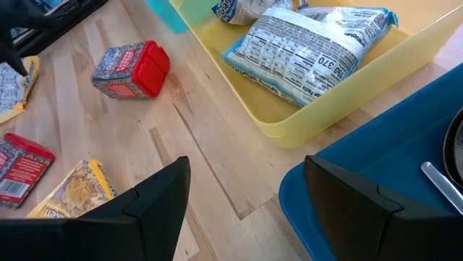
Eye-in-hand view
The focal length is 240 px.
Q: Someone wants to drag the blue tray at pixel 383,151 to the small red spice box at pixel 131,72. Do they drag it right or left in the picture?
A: left
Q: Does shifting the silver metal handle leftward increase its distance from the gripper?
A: no
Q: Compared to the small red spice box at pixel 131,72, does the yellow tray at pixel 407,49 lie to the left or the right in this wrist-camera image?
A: right
